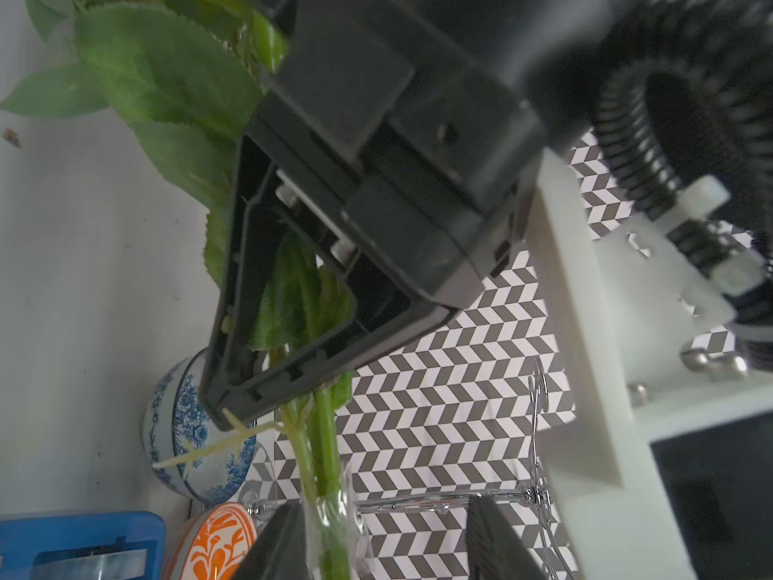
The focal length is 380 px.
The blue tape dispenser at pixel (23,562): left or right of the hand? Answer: left
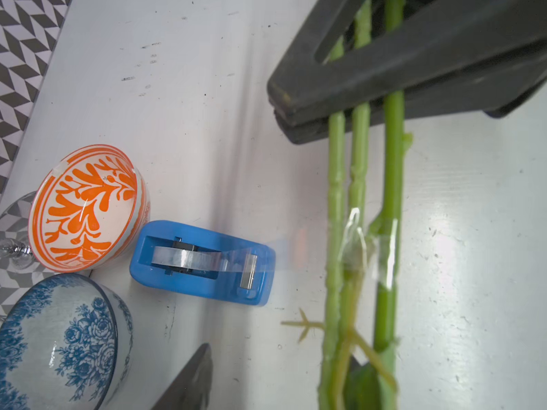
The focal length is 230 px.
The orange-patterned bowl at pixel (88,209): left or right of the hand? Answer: left
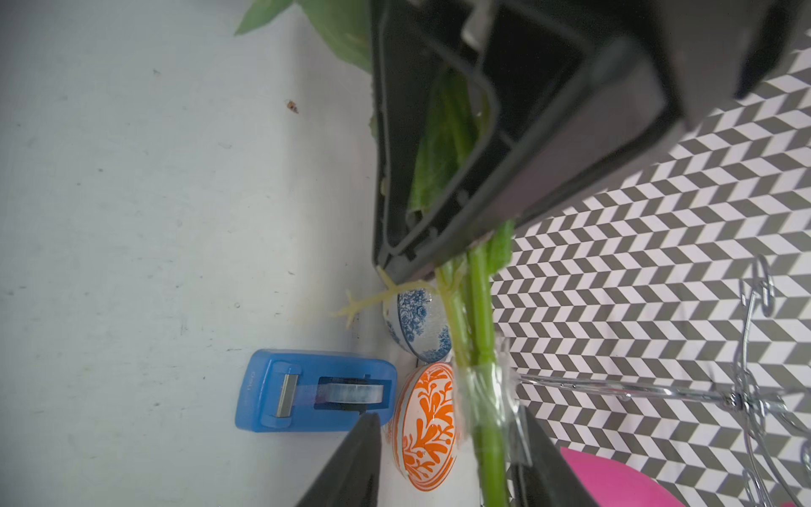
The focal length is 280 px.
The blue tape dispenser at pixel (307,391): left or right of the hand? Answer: left
